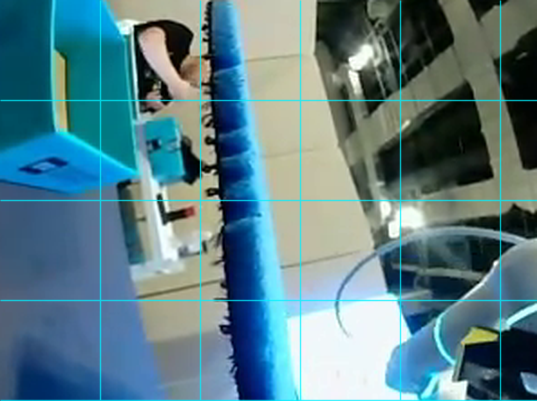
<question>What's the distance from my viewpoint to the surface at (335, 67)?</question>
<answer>6.50 metres or so.</answer>
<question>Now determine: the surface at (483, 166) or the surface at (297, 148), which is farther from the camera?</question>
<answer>The surface at (483, 166) is the farther one.</answer>
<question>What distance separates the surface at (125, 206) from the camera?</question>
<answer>About 1.95 metres.</answer>
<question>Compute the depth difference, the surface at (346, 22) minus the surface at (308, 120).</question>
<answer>The gap is 3.31 metres.</answer>
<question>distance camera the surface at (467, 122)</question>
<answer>It's about 4.22 metres away.</answer>
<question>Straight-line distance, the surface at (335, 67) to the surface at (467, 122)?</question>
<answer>It's about 2.93 metres.</answer>
